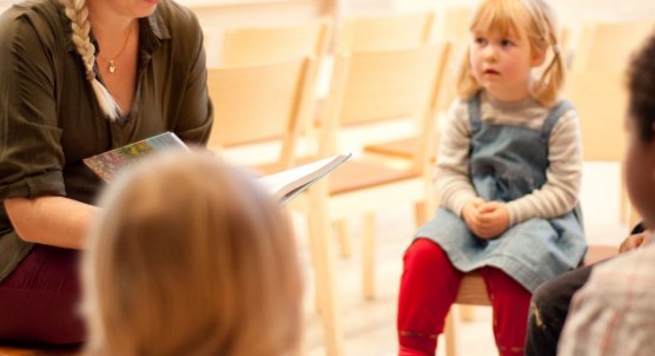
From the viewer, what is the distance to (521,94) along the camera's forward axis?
257 cm

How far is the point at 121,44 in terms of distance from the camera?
2135 mm

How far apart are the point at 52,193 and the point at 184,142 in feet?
1.15

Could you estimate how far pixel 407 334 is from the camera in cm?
240

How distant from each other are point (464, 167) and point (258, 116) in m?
0.60

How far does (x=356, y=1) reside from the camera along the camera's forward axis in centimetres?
703

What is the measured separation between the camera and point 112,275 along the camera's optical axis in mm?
950

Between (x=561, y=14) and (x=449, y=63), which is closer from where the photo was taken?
(x=449, y=63)

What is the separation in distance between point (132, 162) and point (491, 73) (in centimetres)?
86

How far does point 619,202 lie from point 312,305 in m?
1.57

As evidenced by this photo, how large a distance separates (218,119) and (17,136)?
3.22 ft

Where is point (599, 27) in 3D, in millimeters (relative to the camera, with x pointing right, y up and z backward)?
(907, 501, -4081)

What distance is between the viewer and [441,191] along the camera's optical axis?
102 inches

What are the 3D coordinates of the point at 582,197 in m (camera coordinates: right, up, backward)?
(1.00, -0.08, -4.83)

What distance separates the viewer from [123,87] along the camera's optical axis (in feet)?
7.00

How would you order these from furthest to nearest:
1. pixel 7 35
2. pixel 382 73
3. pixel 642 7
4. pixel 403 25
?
pixel 642 7
pixel 403 25
pixel 382 73
pixel 7 35

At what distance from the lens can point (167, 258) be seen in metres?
0.94

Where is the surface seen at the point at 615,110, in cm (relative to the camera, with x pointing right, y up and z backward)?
(67, 16, -285)

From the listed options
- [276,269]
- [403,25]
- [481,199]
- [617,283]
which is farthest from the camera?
[403,25]

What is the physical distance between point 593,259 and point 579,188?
151mm

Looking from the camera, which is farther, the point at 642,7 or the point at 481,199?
the point at 642,7

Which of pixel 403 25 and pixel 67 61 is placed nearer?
pixel 67 61

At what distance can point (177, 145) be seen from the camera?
2031mm
